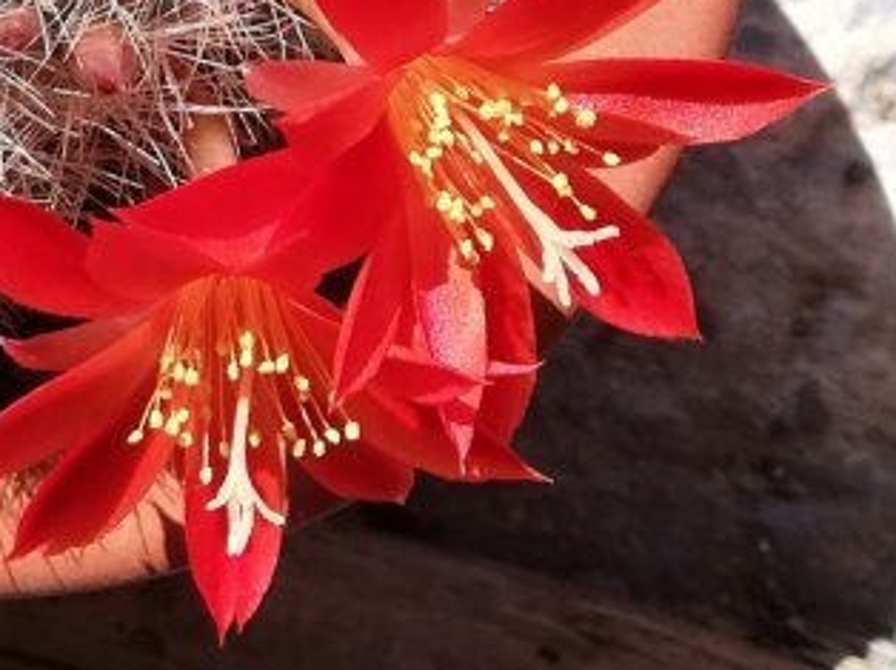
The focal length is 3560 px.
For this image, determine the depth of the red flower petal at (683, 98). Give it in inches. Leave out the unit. 9.8
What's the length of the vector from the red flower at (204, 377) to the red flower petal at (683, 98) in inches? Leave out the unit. 1.6
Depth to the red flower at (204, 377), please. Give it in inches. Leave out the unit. 10.0
